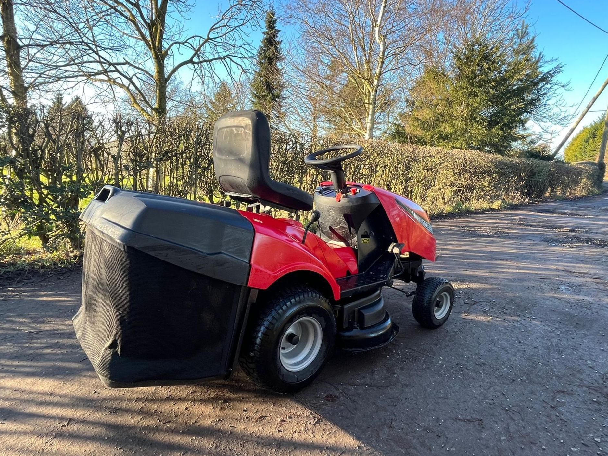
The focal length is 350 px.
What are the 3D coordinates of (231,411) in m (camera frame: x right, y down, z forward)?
(-0.42, 1.07, 2.07)

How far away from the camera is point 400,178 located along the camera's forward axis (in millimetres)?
9361

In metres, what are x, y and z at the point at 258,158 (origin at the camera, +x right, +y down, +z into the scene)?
(-0.25, -0.39, 1.99)

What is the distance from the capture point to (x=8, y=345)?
266 centimetres

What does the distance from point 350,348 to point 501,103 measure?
20217 millimetres

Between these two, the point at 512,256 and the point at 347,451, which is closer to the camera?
the point at 347,451

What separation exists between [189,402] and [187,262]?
1014mm

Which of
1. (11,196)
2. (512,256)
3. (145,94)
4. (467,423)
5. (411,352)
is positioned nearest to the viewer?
(467,423)

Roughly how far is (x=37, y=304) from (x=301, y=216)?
15.5 ft

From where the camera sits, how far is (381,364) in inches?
103

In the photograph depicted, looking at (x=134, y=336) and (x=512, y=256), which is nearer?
(x=134, y=336)

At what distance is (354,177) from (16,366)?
7.03 meters

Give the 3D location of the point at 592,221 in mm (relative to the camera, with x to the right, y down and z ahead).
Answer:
(8608, -208, 10579)

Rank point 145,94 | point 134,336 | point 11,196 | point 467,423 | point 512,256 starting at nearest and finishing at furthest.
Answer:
point 134,336 → point 467,423 → point 11,196 → point 512,256 → point 145,94

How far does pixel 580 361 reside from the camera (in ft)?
9.29

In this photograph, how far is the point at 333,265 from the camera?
105 inches

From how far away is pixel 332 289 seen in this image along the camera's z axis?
2336 mm

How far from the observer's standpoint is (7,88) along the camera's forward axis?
242 inches

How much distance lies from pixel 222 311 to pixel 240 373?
0.87 metres

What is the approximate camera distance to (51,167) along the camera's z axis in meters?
4.30

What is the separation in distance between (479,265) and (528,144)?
19.9 meters

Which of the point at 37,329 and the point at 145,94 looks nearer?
the point at 37,329

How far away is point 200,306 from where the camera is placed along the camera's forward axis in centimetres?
174
